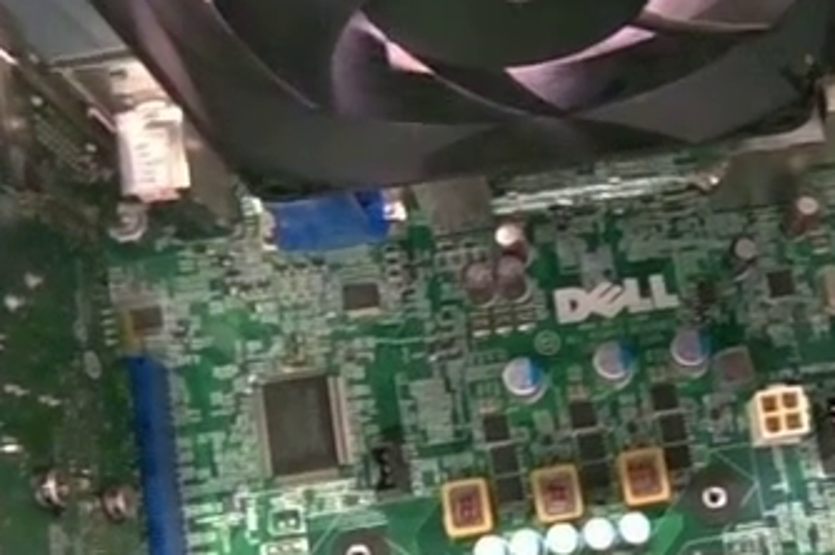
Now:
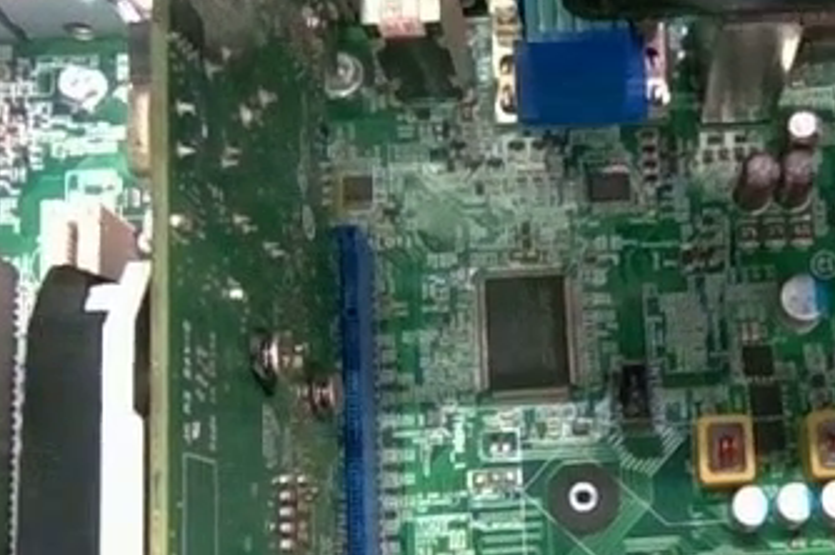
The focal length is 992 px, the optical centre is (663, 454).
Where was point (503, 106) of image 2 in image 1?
[265, 238]
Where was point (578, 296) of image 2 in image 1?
[342, 390]
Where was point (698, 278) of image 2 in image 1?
[442, 365]
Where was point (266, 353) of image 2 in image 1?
[45, 487]
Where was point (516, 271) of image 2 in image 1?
[287, 375]
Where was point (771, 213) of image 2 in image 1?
[498, 305]
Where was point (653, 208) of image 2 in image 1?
[400, 310]
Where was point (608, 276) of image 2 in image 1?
[366, 371]
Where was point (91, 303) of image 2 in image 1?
out of view
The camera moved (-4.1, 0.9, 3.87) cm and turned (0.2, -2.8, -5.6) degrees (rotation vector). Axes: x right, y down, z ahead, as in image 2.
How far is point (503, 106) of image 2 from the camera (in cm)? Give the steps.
Same point in image 1: (265, 238)
Lens distortion: small
Corrected for the turn = (265, 238) rotated by (-0.2, 2.8, 5.6) degrees = (343, 211)
Shift in x = 343 - 503 = -160 px
Pixels from centre = 343 - 663 = -320 px
Depth = (focal length * move right - pixels from centre * move ahead) / shift = (992 * (-4.1) - (-320) * 3.87) / (-160) = (-4067.2 - (-1238.4)) / (-160) = -2828.8 / (-160) = 17.7 cm
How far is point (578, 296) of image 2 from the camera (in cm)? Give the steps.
Same point in image 1: (342, 390)
Lens distortion: small
Corrected for the turn = (342, 390) rotated by (-0.2, 2.8, 5.6) degrees = (402, 366)
Shift in x = 402 - 578 = -176 px
Pixels from centre = 402 - 663 = -261 px
Depth = (focal length * move right - pixels from centre * move ahead) / shift = (992 * (-4.1) - (-261) * 3.87) / (-176) = (-4067.2 - (-1010.07)) / (-176) = -3057.13 / (-176) = 17.4 cm
